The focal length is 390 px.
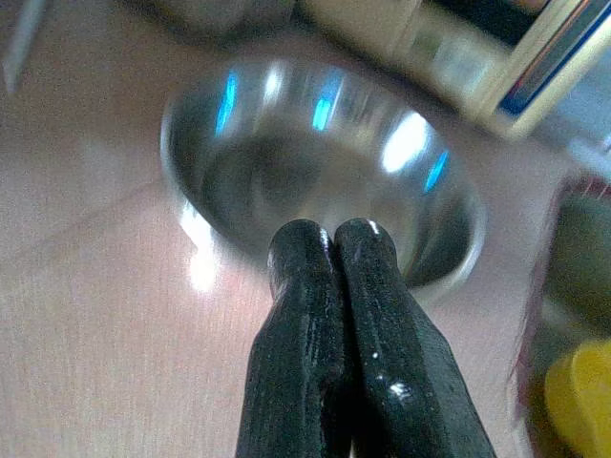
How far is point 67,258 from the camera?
0.153 m

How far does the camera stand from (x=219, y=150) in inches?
8.16

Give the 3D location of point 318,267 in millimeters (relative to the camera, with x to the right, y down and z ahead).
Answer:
(2, 8, 77)

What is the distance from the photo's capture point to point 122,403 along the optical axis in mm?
130

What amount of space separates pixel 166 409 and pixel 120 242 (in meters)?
0.072

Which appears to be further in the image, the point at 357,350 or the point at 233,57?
the point at 233,57

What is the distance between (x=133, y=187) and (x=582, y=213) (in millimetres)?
350

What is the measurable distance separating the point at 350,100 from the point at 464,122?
0.141 m

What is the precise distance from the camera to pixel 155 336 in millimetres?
146

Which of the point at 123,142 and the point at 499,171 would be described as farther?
the point at 499,171

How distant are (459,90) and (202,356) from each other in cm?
25.6

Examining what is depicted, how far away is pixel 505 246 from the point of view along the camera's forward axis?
9.80 inches

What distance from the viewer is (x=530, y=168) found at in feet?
1.046

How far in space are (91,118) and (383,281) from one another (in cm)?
19.1

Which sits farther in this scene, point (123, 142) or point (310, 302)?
point (123, 142)

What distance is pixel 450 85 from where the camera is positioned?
284 millimetres

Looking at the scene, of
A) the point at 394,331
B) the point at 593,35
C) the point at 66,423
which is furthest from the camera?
the point at 593,35

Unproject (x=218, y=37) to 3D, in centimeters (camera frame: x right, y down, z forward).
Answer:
(-5.9, -12.9, 25.4)

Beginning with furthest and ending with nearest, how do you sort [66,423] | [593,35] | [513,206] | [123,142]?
[513,206] > [593,35] > [123,142] > [66,423]

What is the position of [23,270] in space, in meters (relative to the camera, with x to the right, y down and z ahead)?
(-0.108, 0.015, 0.144)

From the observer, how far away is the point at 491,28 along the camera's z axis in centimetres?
25.0

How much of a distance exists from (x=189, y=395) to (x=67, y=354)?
0.045m

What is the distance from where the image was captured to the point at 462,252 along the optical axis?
18.8 centimetres
